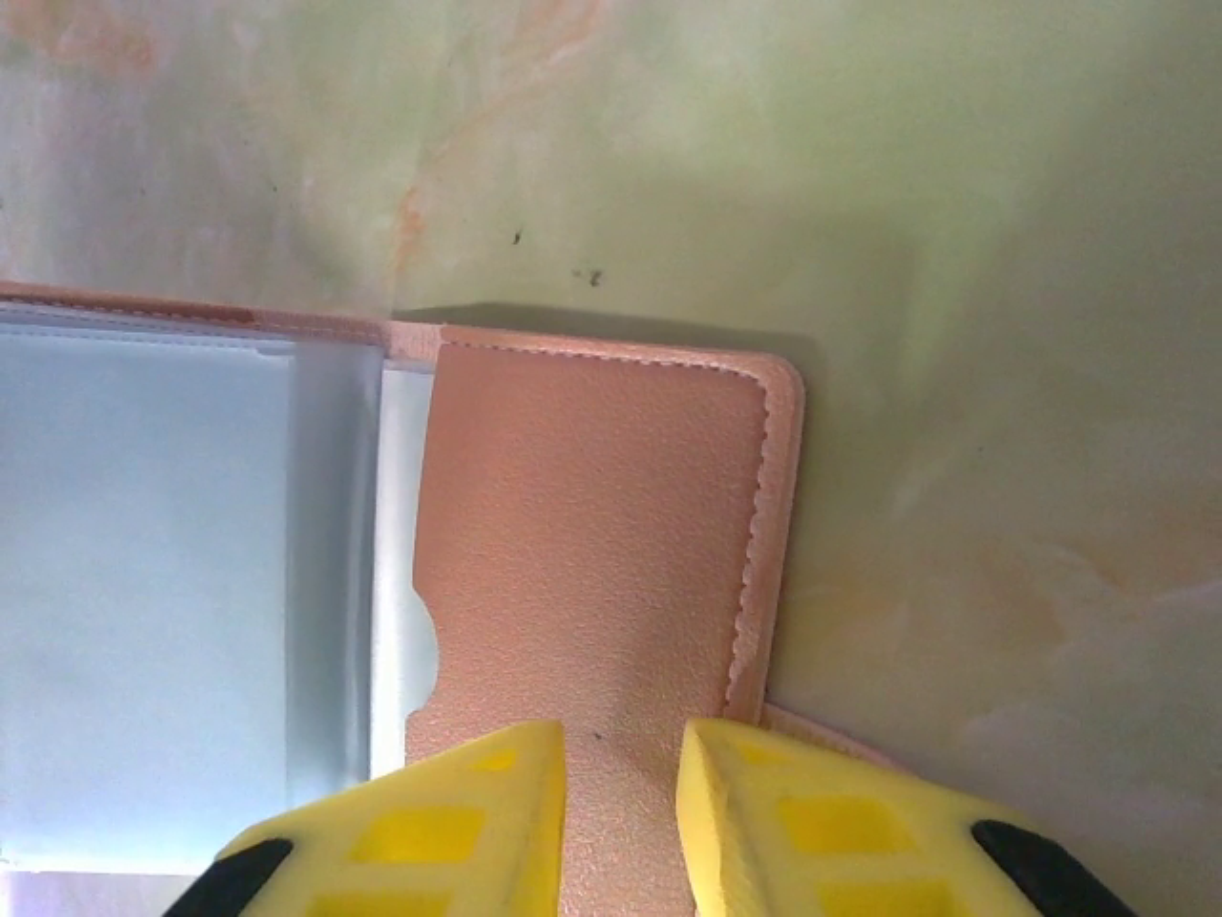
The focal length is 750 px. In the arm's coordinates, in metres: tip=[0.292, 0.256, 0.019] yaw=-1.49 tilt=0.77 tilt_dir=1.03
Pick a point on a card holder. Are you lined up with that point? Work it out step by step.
Card holder: pixel (592, 535)
Where the gripper would land if it went straight down: (652, 739)
Offset right in the picture ≈ -0.009 m
Offset up in the picture ≈ 0.026 m
Picture right, in the arm's axes = (cos(yaw), sin(yaw)) = (cos(-1.49), sin(-1.49)) = (0.081, -0.997)
Picture up, in the arm's axes = (-sin(yaw), cos(yaw)) = (0.997, 0.081)
Move = offset right × picture right + offset up × picture up = -0.009 × (0.081, -0.997) + 0.026 × (0.997, 0.081) = (0.025, 0.011) m
Target = tip + move = (0.292, 0.256) + (0.025, 0.011) = (0.317, 0.267) m
Length of the move = √(0.025² + 0.011²) = 0.027 m
Lined up (within 0.02 m)? 0.027 ≥ 0.02, so no
